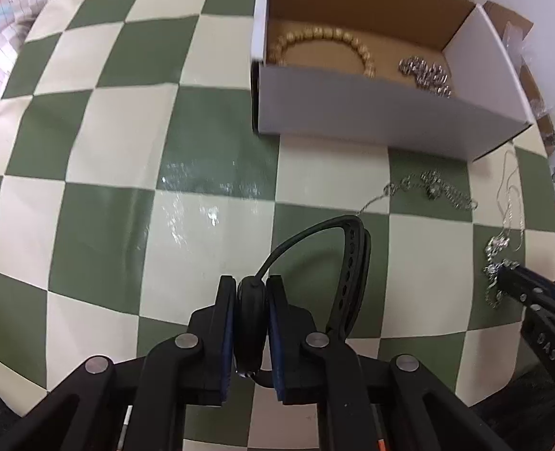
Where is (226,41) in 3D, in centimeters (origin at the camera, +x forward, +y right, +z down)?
(19.5, -3.7, -14.4)

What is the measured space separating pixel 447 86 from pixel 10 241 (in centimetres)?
38.0

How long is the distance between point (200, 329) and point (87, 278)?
0.127 metres

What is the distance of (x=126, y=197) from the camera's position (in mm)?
170

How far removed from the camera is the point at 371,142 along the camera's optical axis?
0.187 meters

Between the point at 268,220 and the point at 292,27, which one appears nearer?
the point at 268,220

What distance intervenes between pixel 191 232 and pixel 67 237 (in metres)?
0.091

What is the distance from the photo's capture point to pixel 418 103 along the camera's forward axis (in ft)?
0.438

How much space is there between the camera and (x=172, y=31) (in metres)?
0.194

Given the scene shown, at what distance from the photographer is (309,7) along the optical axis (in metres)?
0.187

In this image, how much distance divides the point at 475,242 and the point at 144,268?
9.17 inches

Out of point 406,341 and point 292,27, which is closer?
point 406,341

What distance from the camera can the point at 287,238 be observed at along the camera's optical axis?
175 mm

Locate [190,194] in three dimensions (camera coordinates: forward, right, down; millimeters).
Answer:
(174, -54, -19)

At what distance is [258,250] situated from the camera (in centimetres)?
17.3

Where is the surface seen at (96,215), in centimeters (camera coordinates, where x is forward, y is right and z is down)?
(16.7, -11.8, -0.5)

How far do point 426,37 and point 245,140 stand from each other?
196 mm

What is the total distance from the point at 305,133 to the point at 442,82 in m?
0.140

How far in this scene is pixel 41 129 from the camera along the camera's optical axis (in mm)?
172

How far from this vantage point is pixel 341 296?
122 mm

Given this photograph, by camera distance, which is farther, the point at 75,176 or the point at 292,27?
the point at 292,27
